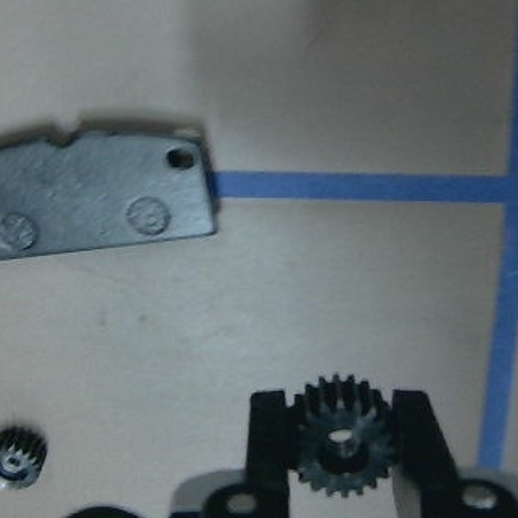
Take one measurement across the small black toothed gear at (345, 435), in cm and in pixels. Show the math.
Actual size ≈ 1.8 cm
Edge pixels: (296, 438), (393, 433)
Size in the image = sqrt((393 - 296)^2 + (438 - 433)^2) = 97 px
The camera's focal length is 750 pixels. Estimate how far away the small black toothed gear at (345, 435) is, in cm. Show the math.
Depth = focal length * actual size / size in the image = 750 * 1.8 / 97 = 13.9 cm
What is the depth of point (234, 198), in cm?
25.7
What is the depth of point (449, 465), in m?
0.12
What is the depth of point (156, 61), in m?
0.24
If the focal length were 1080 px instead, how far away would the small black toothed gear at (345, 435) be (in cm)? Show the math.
Depth = focal length * actual size / size in the image = 1080 * 1.8 / 97 = 20.0 cm
